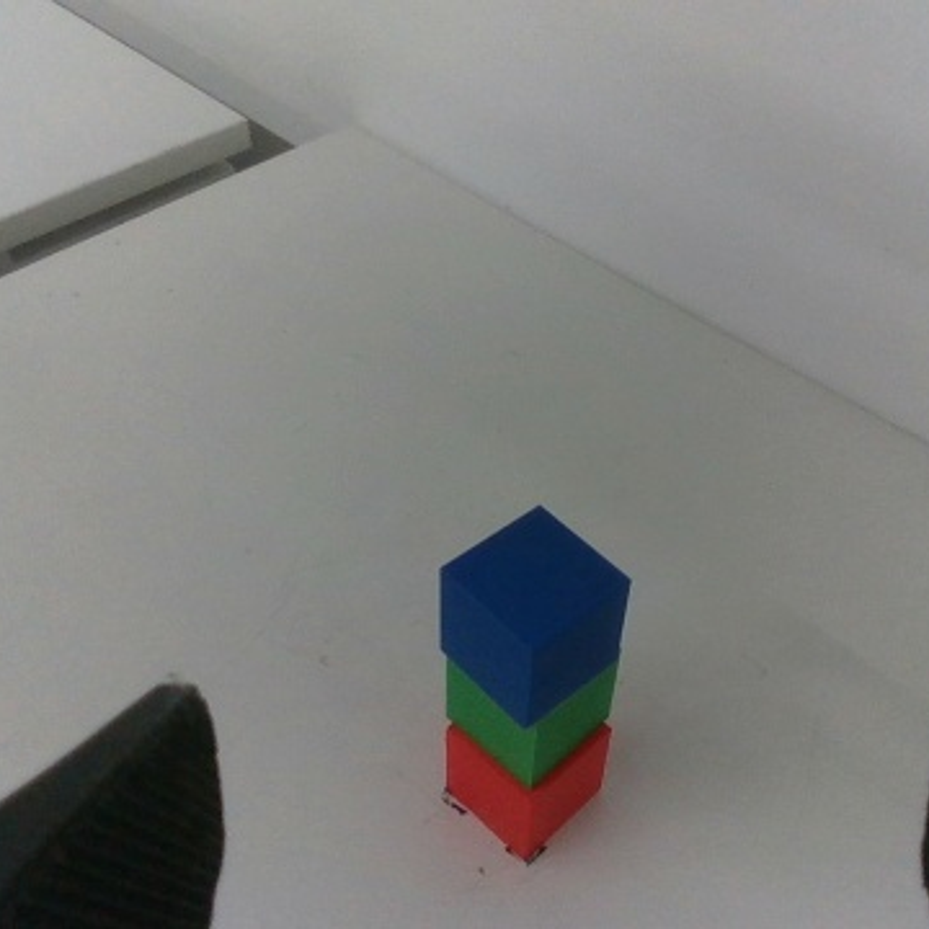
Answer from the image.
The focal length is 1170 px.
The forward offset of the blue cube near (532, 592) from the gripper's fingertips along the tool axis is 27 cm.
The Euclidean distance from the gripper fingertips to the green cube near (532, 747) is 33 cm.
